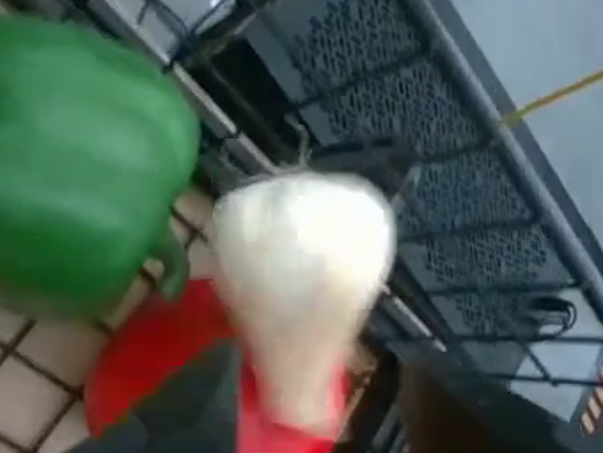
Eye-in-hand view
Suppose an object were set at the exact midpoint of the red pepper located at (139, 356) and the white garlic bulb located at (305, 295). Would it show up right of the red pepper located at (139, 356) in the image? yes
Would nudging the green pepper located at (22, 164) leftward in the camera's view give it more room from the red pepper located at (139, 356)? yes
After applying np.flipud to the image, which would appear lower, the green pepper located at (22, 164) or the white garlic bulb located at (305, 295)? the green pepper
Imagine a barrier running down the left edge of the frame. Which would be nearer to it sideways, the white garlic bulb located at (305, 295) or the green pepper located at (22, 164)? the green pepper
